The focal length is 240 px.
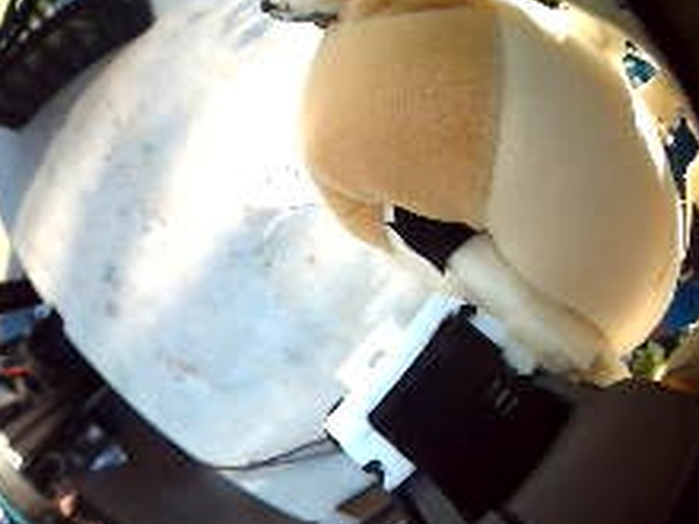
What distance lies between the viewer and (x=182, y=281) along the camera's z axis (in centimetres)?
24.0

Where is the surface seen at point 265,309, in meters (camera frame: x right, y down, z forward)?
(-0.100, 0.057, 0.273)

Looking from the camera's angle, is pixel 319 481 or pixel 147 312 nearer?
pixel 147 312

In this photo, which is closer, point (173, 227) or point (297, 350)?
point (173, 227)

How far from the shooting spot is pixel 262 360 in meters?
0.28

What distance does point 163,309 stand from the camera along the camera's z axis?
0.23 meters

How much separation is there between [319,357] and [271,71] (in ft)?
1.29

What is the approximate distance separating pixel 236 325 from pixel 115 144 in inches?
11.56

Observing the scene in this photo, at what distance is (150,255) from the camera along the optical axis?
22.5 cm

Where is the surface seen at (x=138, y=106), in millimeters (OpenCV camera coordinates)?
(-259, -221, 206)

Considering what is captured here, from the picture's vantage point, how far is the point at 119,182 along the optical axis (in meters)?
0.20

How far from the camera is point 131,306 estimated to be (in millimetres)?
218

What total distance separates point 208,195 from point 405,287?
0.28 metres

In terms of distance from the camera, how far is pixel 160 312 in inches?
9.12

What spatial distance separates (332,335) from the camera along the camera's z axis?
0.989 feet

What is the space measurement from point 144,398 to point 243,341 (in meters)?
0.18

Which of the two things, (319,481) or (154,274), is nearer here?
(154,274)

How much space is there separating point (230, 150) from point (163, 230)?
126 mm

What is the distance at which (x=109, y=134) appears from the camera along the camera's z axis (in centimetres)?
19.4

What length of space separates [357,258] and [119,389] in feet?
1.30

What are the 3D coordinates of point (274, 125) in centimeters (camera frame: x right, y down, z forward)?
(-8.4, -17.4, 27.2)
